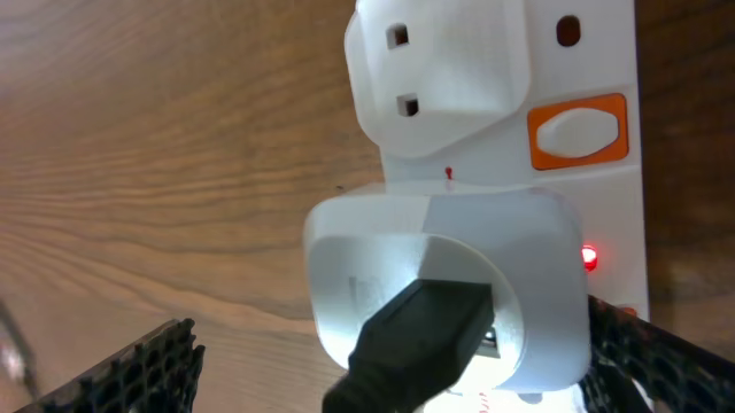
- Determine whether the surface at (479, 316) is positioned farther from the camera than the surface at (364, 199).
- Nope
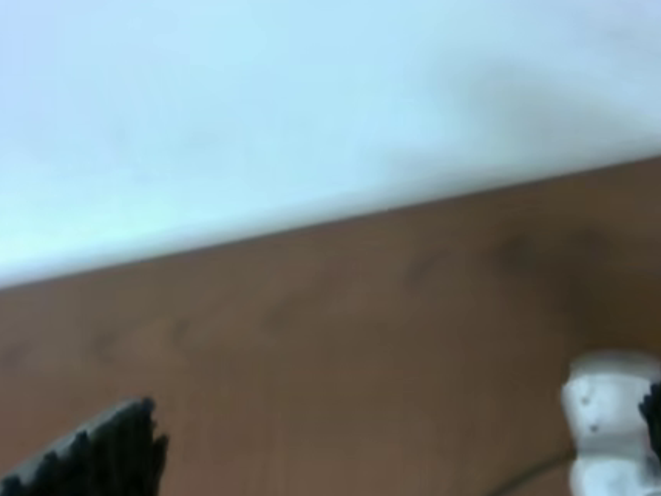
- Determine whether the surface at (243, 482) is positioned farther from the camera than the surface at (536, 14).
- Yep
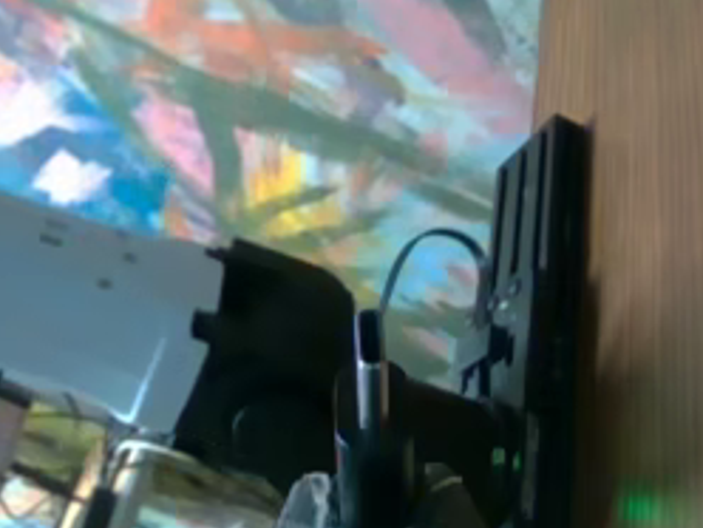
- Determine whether the surface at (511, 214) is positioned farther from the camera than the surface at (463, 80).
- Nope
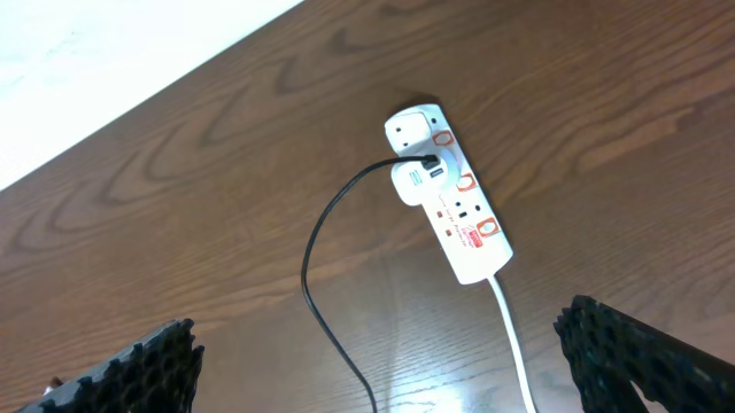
- Determine whether the surface at (269, 33) is positioned farther from the camera than the surface at (705, 91).
- Yep
